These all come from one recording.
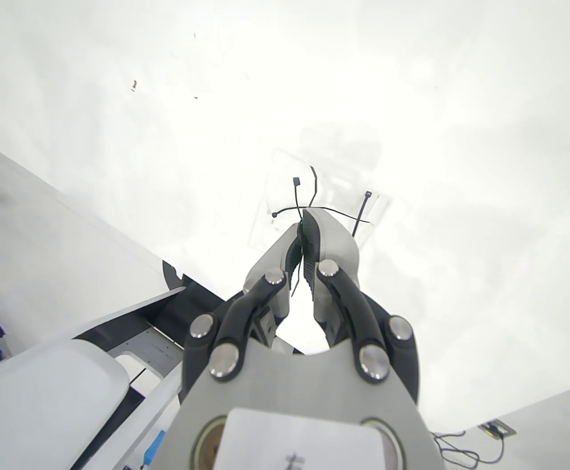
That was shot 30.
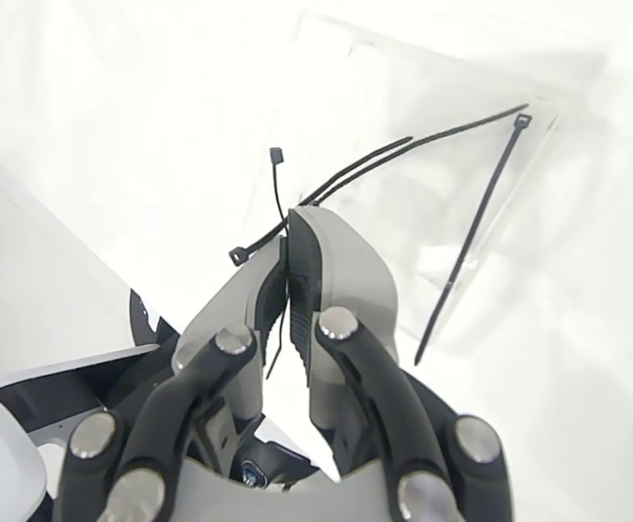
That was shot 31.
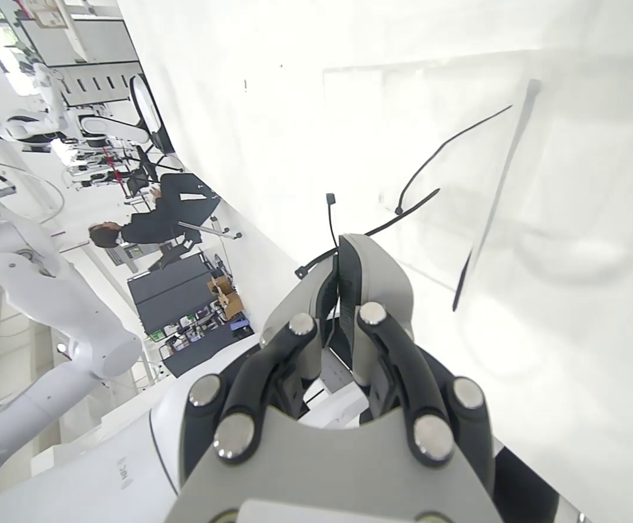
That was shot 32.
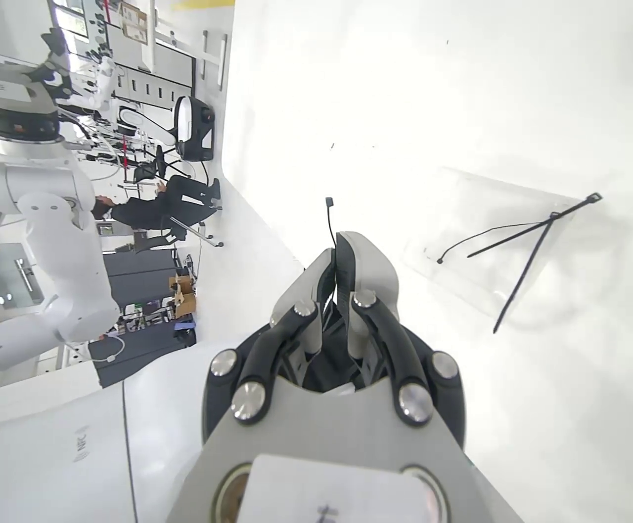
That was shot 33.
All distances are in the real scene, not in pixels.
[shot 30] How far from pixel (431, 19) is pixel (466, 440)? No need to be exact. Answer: Approx. 1850 millimeters
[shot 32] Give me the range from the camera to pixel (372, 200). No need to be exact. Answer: Approx. 198 millimeters
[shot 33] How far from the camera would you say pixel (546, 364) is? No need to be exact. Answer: Approx. 173 millimeters
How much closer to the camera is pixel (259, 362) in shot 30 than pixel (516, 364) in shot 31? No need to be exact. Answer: 121 millimeters
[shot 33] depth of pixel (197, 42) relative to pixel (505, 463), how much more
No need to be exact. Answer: Approx. 2574 millimeters
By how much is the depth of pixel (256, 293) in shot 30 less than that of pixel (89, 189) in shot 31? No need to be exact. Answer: 214 millimeters
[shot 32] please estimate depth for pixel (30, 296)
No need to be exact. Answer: Approx. 479 millimeters
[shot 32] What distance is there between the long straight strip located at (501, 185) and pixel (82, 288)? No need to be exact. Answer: Approx. 687 millimeters
